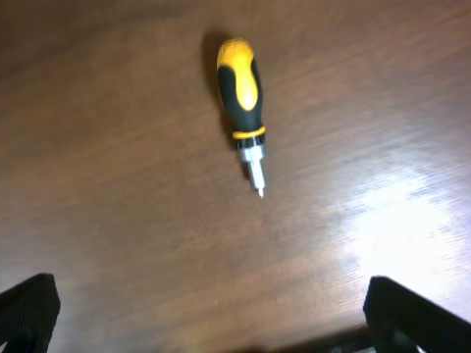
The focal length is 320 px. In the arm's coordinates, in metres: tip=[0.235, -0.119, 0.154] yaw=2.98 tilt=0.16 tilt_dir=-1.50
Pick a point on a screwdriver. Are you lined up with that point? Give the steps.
Screwdriver: at (236, 67)
Spot straight below the gripper: (220, 162)
Error right in the picture: about 0.011 m
Error up in the picture: about 0.072 m
Picture right, in the arm's axes = (cos(yaw), sin(yaw)) = (cos(2.98), sin(2.98)) = (-0.987, 0.161)
Picture up, in the arm's axes = (-sin(yaw), cos(yaw)) = (-0.161, -0.987)
Move = error right * picture right + error up * picture up = 0.011 * (-0.987, 0.161) + 0.072 * (-0.161, -0.987) = (-0.022, -0.069) m
New position = tip + move = (0.235, -0.119) + (-0.022, -0.069) = (0.213, -0.188) m
Distance to move = sqrt((-0.022)^2 + (-0.069)^2) = 0.072 m
Lined up (within 0.02 m)? 0.072 >= 0.02, so no
